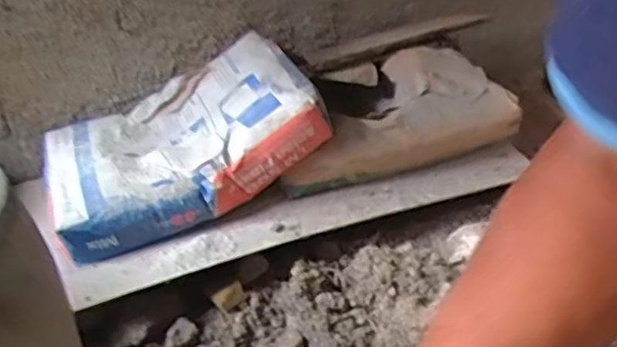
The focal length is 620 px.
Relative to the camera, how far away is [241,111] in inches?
47.25

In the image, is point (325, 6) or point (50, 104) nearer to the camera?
point (50, 104)

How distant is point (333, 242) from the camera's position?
1219 mm

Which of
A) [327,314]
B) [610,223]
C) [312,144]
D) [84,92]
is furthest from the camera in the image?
[84,92]

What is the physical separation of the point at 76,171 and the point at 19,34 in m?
0.319

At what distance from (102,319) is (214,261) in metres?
0.219

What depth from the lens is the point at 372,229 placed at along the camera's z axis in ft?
4.073

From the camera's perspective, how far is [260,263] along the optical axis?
3.877 feet

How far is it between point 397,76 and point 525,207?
105.8 cm

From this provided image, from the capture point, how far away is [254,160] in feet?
3.867

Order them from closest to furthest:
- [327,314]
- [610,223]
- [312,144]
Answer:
[610,223] < [327,314] < [312,144]

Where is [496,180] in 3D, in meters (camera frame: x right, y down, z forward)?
(0.399, 0.016, 1.313)

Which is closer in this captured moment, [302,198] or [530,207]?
[530,207]

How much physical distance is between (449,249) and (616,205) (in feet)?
3.037

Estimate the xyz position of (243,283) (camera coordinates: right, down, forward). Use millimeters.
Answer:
(-125, 210, 1183)

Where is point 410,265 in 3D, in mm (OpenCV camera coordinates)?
(191, 172, 1156)

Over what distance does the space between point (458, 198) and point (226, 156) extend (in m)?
0.493

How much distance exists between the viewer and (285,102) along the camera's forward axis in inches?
47.02

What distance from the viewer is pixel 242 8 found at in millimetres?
1375

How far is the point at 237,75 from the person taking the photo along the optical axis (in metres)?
1.276

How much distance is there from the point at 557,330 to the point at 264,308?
35.64 inches

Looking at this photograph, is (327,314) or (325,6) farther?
(325,6)

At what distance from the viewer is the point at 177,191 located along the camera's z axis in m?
1.148
